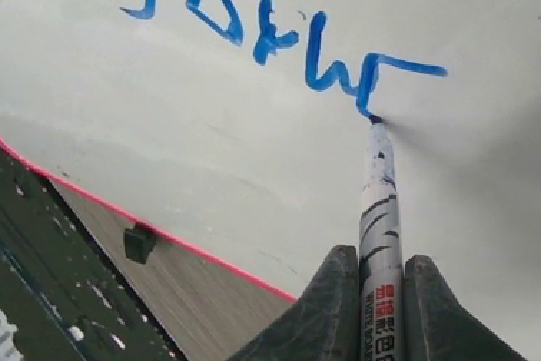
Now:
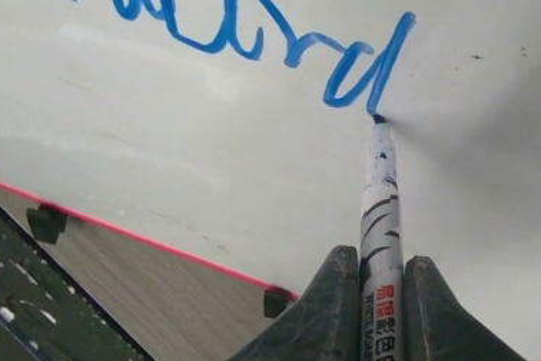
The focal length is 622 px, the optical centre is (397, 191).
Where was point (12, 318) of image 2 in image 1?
[81, 338]
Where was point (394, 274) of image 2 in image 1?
on the gripper
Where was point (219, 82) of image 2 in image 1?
hidden
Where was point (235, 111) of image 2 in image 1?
hidden
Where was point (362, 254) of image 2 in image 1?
on the gripper
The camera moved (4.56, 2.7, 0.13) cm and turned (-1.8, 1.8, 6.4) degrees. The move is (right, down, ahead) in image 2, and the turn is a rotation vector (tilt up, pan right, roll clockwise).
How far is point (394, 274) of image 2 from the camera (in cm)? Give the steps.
Same point in image 1: it moves with the camera, so can't triangulate
Depth ≈ 12.7 cm
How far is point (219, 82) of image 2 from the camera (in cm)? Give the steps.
Same point in image 1: hidden, so can't triangulate
Depth ≈ 21.5 cm
